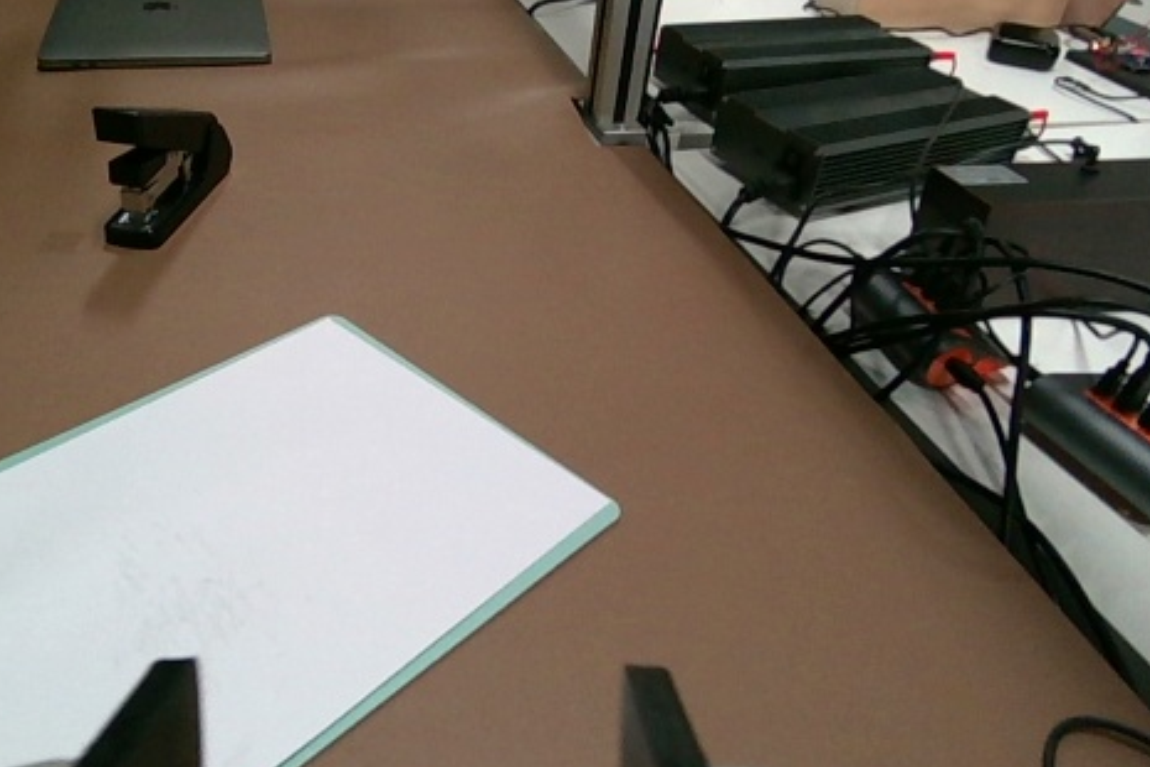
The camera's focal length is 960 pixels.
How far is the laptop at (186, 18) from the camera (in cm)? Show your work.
Real size: about 21.2 cm
Opposite edges: (50, 18), (263, 18)
Apparent size = 263 - 50 = 213 px
Depth = focal length * real size / apparent size = 960 * 21.2 / 213 = 95.5 cm
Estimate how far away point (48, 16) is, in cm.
100.2
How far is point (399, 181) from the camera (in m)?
0.729
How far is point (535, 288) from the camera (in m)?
0.616
